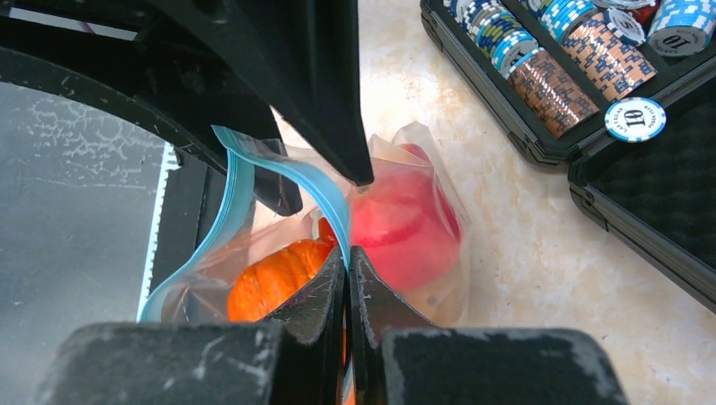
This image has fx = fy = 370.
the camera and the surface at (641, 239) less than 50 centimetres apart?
yep

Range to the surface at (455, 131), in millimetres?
378 millimetres

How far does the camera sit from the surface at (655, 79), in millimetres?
294 millimetres

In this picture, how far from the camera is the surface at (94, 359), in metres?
0.032 metres

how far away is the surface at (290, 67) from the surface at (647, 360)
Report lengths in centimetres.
38.4 centimetres

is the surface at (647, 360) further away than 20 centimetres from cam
yep

